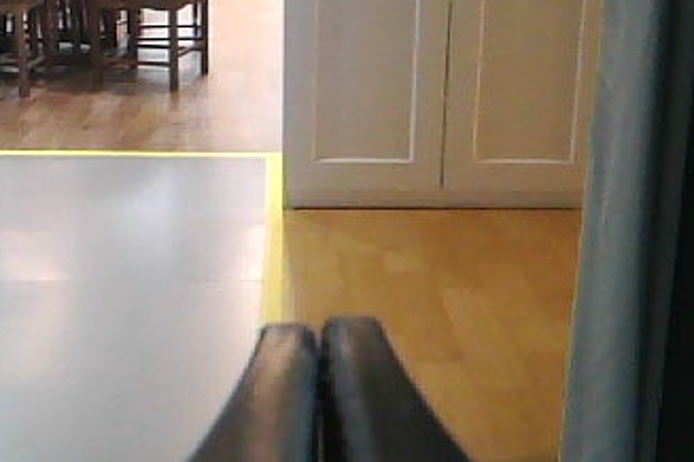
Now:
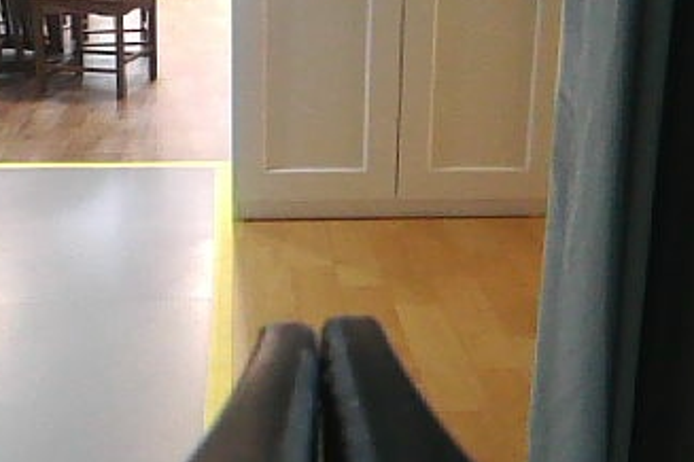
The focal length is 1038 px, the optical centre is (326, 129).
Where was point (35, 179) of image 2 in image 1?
[92, 166]
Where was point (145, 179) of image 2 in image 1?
[197, 167]
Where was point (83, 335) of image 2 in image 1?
[140, 313]
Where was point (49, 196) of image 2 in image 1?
[106, 182]
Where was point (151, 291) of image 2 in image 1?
[204, 273]
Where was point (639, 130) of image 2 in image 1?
[671, 114]
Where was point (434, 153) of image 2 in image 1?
[478, 146]
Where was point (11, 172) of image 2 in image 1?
[69, 160]
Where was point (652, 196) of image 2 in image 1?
[683, 177]
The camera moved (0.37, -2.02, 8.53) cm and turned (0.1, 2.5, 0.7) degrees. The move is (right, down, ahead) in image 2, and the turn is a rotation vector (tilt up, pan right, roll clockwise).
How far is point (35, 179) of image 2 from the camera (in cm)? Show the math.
Match in image 1: (92, 166)
Lens distortion: small
With the camera's turn undone = (92, 166) rotated by (-0.1, -2.5, -0.7) degrees = (44, 171)
Parallax in x = 44 - 35 = 9 px, too small to triangulate
Depth ≈ 331.0 cm
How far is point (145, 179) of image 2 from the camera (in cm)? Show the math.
Match in image 1: (197, 167)
Lens distortion: small
With the camera's turn undone = (197, 167) rotated by (-0.1, -2.5, -0.7) degrees = (151, 171)
Parallax in y = 171 - 179 = -8 px, too small to triangulate
Depth ≈ 327.2 cm
